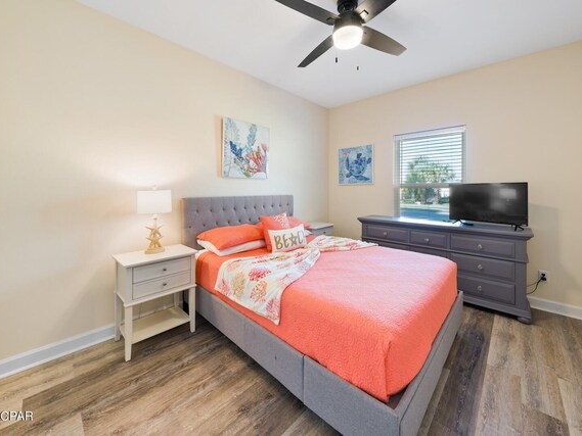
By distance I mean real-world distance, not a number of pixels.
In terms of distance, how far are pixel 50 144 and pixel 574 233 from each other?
485cm

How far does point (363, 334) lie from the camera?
119 cm

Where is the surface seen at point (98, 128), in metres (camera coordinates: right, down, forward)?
(-1.63, -0.76, 2.07)

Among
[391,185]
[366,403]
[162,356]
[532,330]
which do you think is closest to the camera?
[366,403]

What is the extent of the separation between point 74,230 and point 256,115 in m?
2.32

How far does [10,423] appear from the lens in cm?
136

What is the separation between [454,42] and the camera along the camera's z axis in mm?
2521

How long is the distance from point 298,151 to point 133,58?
2.33 m

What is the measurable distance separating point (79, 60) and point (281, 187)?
8.13ft

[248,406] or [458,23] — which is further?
[458,23]

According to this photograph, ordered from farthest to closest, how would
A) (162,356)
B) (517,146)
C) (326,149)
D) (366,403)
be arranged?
(326,149) → (517,146) → (162,356) → (366,403)

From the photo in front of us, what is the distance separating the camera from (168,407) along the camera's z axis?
4.91 feet

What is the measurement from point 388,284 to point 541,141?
262 cm

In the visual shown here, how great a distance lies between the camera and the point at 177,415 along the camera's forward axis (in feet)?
4.75

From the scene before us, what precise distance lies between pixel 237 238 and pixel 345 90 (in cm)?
272

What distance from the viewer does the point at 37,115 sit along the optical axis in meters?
1.80

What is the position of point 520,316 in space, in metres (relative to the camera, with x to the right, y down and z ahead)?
(2.25, 0.97, 2.52)

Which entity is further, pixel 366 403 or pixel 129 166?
pixel 129 166

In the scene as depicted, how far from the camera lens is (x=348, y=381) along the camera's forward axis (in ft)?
4.01

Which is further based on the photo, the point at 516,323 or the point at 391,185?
the point at 391,185

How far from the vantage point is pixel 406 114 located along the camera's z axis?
3.59m

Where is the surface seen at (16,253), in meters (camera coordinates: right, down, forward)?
(-1.98, 0.26, 1.76)

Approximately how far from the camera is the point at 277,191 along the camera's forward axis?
144 inches
